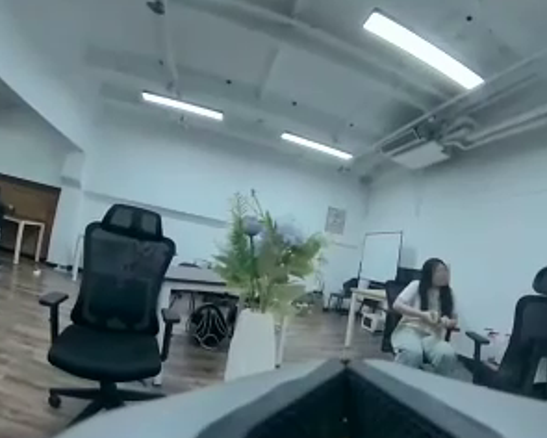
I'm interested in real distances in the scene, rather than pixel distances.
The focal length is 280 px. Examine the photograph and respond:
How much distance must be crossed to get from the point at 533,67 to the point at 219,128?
15.817ft

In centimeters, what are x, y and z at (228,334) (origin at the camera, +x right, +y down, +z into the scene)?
(-51.2, 124.6, 294.8)

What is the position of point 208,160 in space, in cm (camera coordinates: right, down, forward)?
(-122.0, -108.0, 525.2)

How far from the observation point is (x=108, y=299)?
1.468 metres

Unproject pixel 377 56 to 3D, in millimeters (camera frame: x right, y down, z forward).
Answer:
(1138, -1936, 2864)

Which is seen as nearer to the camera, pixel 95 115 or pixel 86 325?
pixel 86 325

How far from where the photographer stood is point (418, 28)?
240.9cm

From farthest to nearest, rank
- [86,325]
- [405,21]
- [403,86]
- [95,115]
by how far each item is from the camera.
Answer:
[95,115], [403,86], [405,21], [86,325]

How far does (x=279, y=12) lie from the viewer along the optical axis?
2.755 metres

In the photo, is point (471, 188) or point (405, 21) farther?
point (471, 188)

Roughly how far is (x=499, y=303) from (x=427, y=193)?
2.140 m

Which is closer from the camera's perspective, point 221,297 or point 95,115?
point 221,297

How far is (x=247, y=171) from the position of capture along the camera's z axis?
5.393 meters

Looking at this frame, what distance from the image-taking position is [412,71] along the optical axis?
9.614 ft

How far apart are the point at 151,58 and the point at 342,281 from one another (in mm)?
5303

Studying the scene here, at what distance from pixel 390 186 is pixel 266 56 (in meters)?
3.291

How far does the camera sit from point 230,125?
5.036 metres

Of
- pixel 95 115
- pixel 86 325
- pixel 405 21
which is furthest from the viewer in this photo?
pixel 95 115

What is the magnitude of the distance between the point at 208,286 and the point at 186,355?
856 millimetres

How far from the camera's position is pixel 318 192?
5.660 metres

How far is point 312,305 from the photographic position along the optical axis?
5215mm

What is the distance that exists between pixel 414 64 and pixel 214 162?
12.340ft

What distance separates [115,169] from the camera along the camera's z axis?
4909 millimetres
